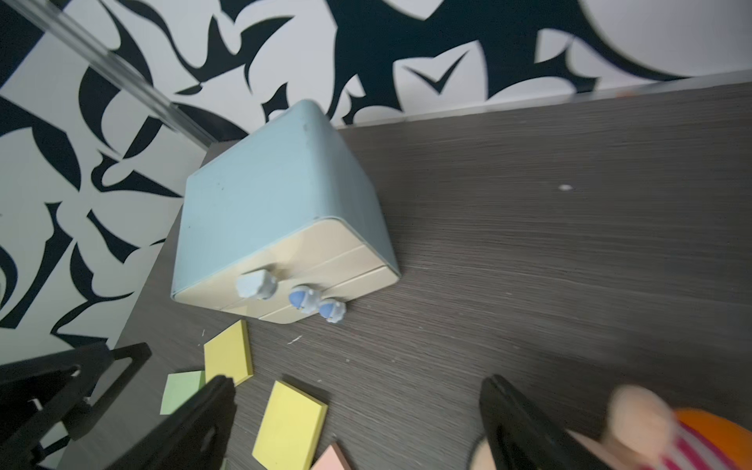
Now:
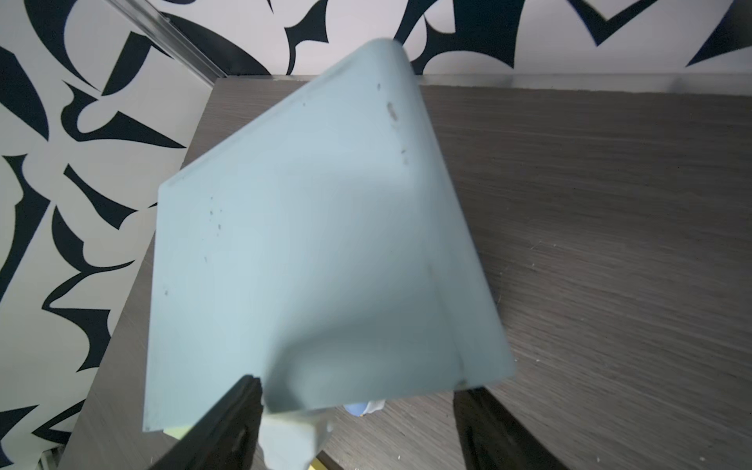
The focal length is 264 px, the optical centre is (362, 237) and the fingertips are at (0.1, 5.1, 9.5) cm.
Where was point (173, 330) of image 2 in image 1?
[197, 242]
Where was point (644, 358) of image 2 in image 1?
[477, 249]
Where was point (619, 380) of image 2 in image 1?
[466, 265]
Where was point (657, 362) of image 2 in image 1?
[482, 249]
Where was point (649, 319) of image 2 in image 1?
[477, 228]
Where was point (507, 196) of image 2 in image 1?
[403, 180]
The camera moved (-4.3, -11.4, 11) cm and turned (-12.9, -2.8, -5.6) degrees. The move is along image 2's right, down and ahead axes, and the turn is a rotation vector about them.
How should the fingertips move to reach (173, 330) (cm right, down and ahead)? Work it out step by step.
Same point in image 1: (197, 242)
Lens distortion: small
Without the rotation = (197, 242) rotated by (12.9, 2.8, 5.6) degrees = (213, 167)
Disparity in y = 167 - 330 = -163 px
Pixels from centre = 167 - 237 = -70 px
Depth = (focal length × move down - pixels from centre × move ahead) / disparity = (264 × (-11.4) - (-70) × 11) / (-163) = (-3009.6 - (-770)) / (-163) = -2239.6 / (-163) = 13.7 cm
Right of the camera ≈ -9.8 cm
Down from the camera ≈ 4.5 cm
Offset = (right, down, depth) - fingertips = (-9.8, 4.5, 13.7) - (0.1, 5.1, 9.5) = (-9.9, -0.6, 4.2) cm
Between the fingers? no
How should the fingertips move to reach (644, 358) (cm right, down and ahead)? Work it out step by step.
Same point in image 1: (477, 249)
Lens distortion: small
Without the rotation = (477, 249) rotated by (12.9, 2.8, 5.6) degrees = (495, 201)
Disparity in y = 201 - 358 = -157 px
Pixels from centre = 201 - 237 = -36 px
Depth = (focal length × move down - pixels from centre × move ahead) / disparity = (264 × (-11.4) - (-36) × 11) / (-157) = (-3009.6 - (-396)) / (-157) = -2613.6 / (-157) = 16.6 cm
Right of the camera ≈ 17.9 cm
Down from the camera ≈ 7.2 cm
Offset = (right, down, depth) - fingertips = (17.9, 7.2, 16.6) - (0.1, 5.1, 9.5) = (17.8, 2.1, 7.1) cm
Between the fingers? no
